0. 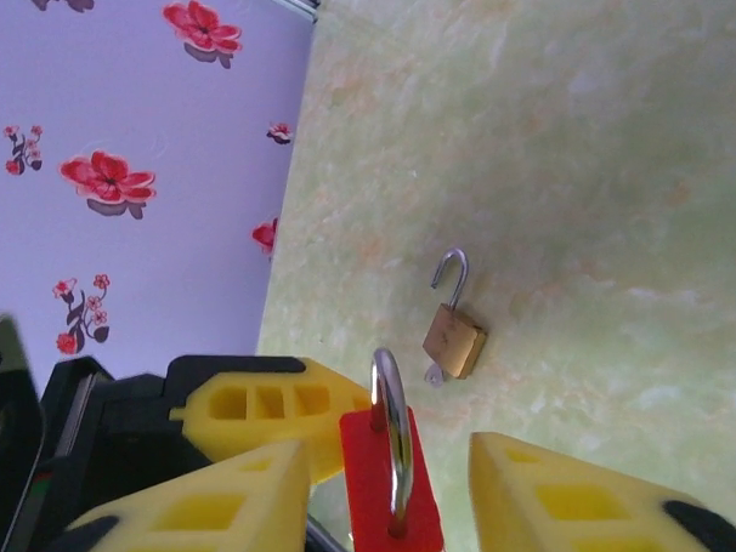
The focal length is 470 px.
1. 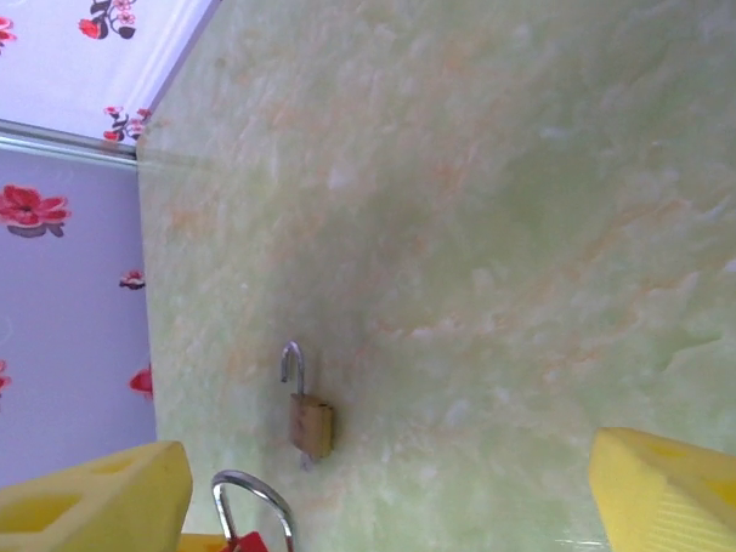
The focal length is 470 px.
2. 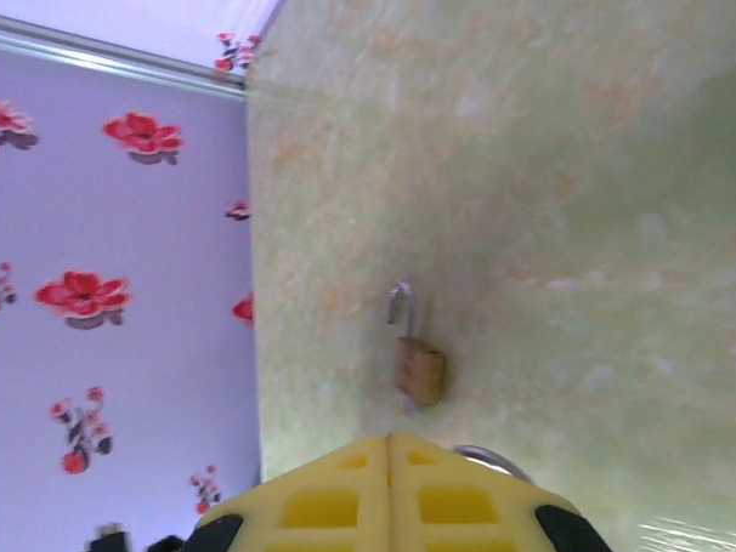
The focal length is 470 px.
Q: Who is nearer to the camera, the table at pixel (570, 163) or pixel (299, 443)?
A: table at pixel (570, 163)
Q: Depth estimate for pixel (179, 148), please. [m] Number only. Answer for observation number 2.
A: 0.801
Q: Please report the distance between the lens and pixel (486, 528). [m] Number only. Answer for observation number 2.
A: 0.060
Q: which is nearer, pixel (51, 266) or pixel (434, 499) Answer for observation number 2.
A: pixel (434, 499)
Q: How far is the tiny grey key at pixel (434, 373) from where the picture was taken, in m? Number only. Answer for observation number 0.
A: 0.375
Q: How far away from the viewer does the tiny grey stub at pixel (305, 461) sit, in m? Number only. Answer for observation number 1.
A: 0.399
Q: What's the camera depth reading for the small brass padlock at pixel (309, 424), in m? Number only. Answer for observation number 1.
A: 0.373
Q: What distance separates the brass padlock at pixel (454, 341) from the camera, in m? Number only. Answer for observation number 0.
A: 0.343
